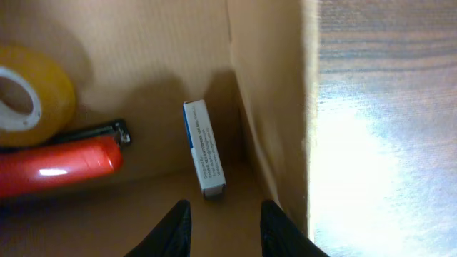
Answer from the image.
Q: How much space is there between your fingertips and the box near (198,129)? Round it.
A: 5 centimeters.
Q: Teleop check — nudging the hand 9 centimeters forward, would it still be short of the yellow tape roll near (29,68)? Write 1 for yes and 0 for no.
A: 0
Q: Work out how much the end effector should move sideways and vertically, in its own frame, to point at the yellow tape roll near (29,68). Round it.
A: Left 11 centimeters; up 5 centimeters.
